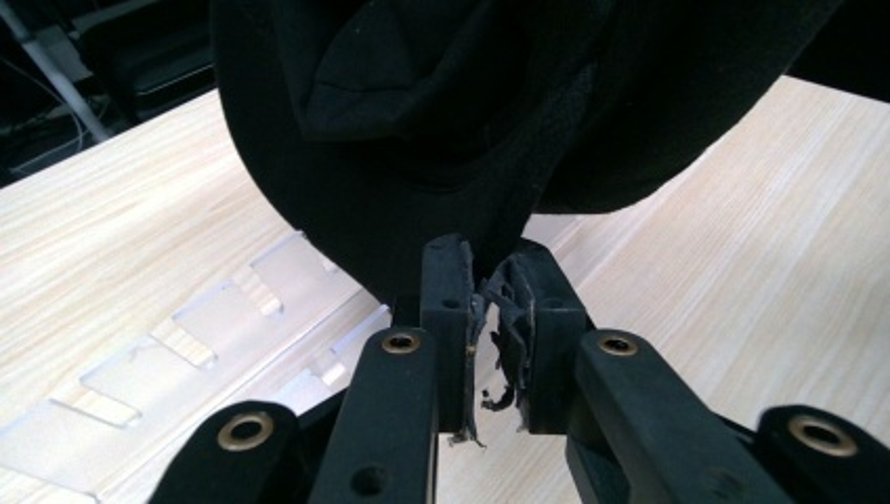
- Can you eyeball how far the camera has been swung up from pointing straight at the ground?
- 40 degrees
